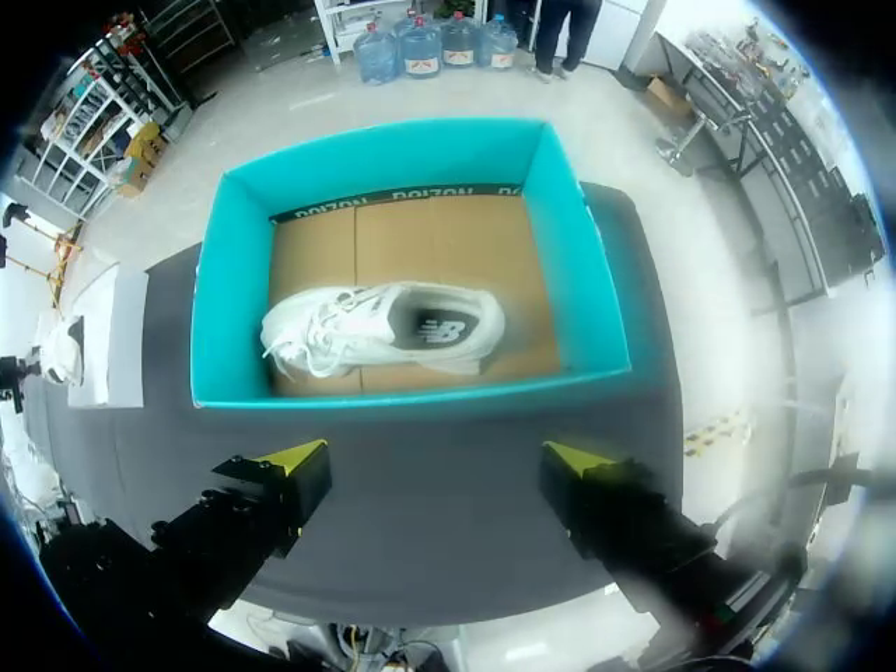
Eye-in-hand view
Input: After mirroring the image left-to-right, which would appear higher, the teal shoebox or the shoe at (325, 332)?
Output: The teal shoebox
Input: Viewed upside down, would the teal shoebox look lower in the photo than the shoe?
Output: Yes
